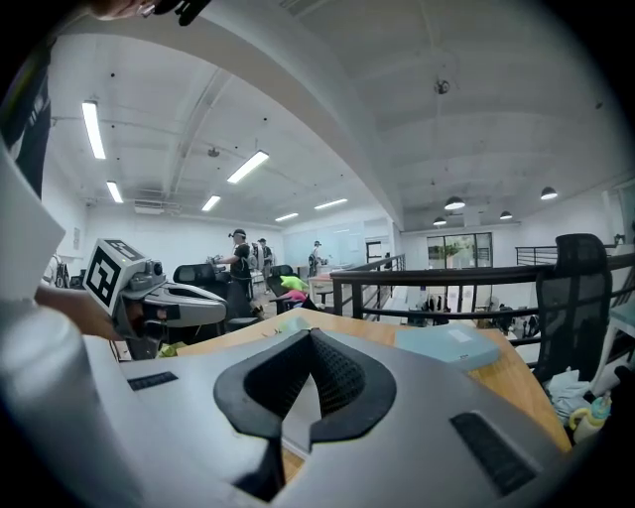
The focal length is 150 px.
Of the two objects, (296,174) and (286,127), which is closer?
(286,127)

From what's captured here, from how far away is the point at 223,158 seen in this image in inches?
113.80

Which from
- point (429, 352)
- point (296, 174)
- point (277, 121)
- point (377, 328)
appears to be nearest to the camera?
point (429, 352)

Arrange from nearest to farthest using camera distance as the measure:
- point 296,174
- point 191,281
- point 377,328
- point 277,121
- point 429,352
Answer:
point 429,352, point 377,328, point 191,281, point 277,121, point 296,174

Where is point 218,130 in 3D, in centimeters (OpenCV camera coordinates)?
(-182.3, -237.2, 205.4)

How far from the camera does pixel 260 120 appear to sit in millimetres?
2069

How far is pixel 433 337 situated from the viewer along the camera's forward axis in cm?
41.5

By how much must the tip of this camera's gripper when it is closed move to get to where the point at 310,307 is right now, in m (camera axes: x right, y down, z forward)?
(-0.051, 0.547, 1.585)

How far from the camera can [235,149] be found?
2.704 metres

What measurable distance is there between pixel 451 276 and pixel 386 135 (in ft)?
10.610

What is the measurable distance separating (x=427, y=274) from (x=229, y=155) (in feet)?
13.649

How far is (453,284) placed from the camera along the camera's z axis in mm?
588

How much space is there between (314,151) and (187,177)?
3.586 m

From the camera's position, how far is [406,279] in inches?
28.41

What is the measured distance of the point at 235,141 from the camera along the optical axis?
2466 millimetres

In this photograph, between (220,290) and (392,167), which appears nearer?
(220,290)

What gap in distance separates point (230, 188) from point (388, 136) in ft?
15.372

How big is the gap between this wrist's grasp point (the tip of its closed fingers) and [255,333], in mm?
727

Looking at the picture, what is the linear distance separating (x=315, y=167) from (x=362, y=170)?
259.1 centimetres

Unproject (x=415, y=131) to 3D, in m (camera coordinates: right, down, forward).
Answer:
(2.015, -2.500, 2.168)

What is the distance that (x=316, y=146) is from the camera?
2.948m

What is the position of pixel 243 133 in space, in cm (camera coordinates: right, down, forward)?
(-139.8, -239.2, 229.3)

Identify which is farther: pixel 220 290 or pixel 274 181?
pixel 274 181

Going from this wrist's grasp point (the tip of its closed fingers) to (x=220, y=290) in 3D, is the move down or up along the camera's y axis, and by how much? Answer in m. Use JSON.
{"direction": "down", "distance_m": 0.244}

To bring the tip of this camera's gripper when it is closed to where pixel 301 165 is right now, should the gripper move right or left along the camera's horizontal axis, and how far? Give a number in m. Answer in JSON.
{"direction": "left", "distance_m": 0.366}

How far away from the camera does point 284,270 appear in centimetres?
209.4

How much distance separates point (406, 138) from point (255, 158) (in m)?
3.043
